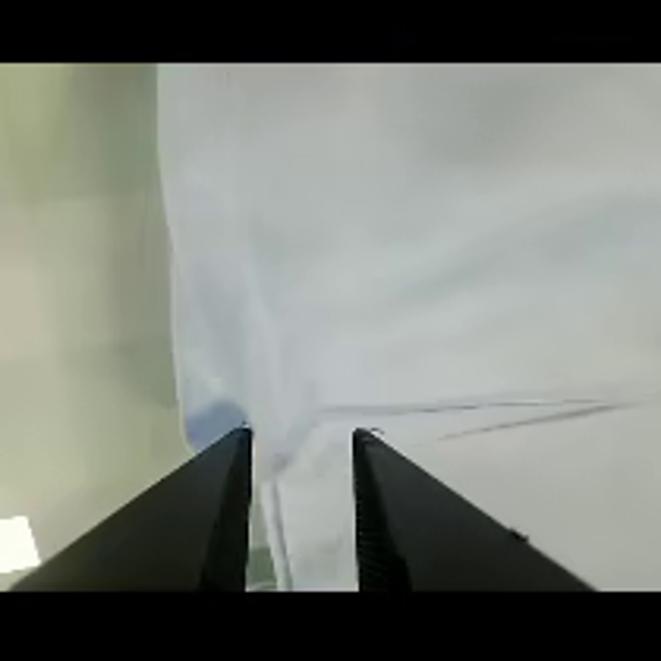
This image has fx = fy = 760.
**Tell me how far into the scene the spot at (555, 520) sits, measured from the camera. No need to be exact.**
26 centimetres

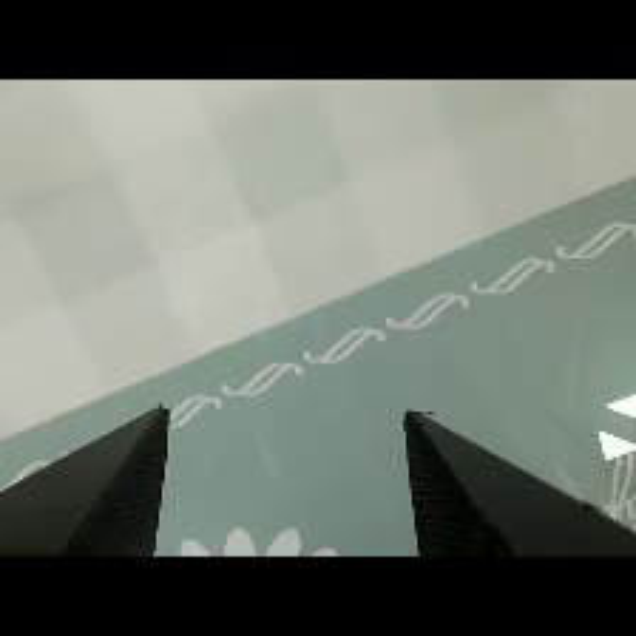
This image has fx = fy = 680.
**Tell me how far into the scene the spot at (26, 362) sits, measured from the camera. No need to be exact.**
26 centimetres

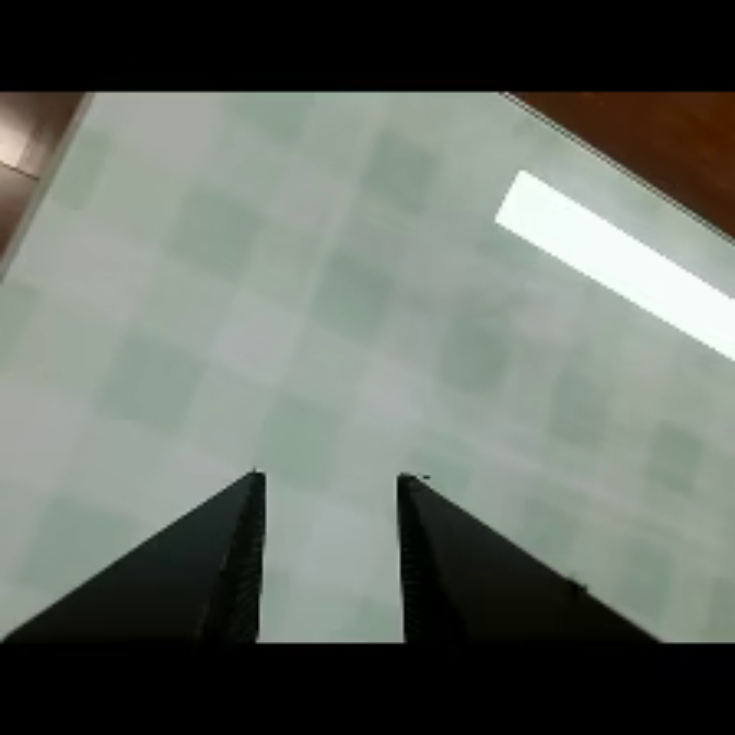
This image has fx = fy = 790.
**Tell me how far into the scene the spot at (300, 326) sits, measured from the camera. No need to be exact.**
38 centimetres

